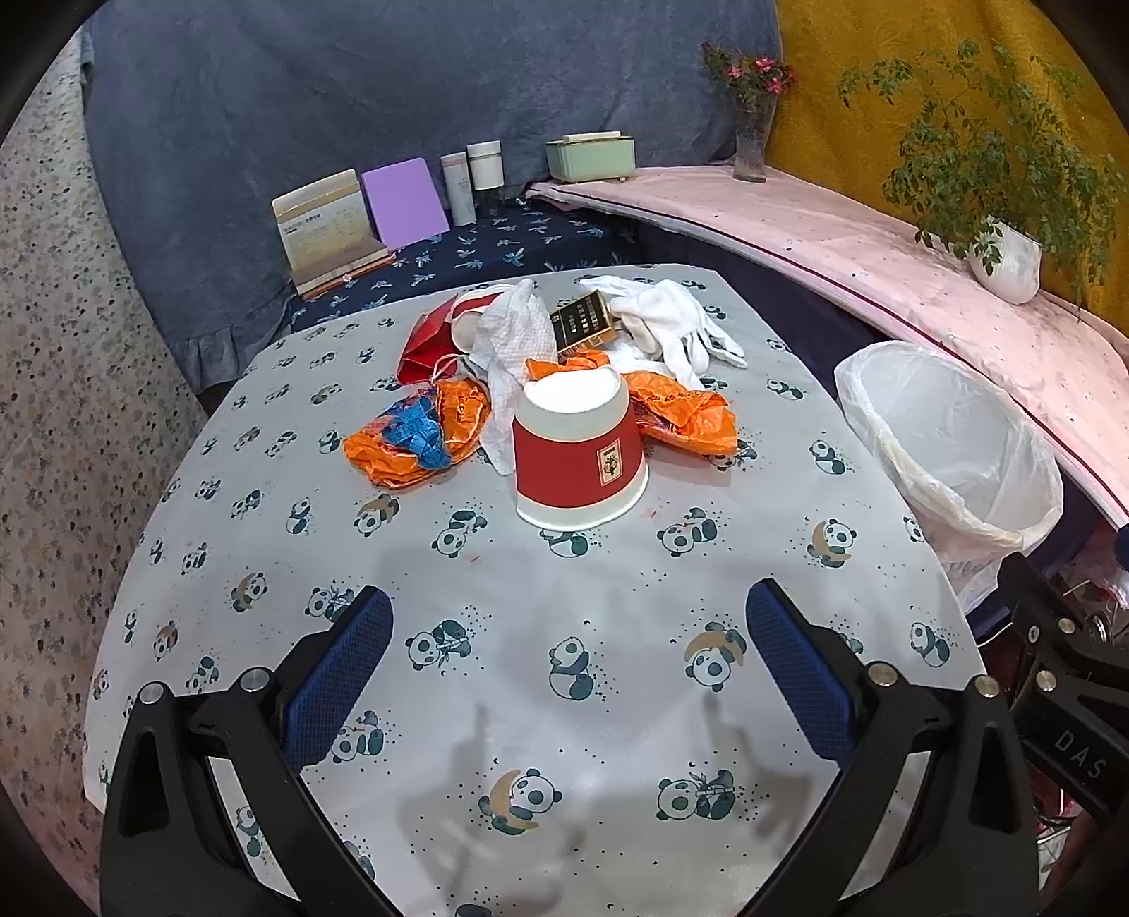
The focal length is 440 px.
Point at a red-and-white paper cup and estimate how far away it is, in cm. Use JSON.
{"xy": [578, 447], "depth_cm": 21.2}
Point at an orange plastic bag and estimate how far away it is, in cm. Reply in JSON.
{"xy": [460, 403], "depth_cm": 31.1}
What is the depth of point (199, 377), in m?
0.70
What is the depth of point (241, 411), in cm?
40.6
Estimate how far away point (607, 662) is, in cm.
19.4
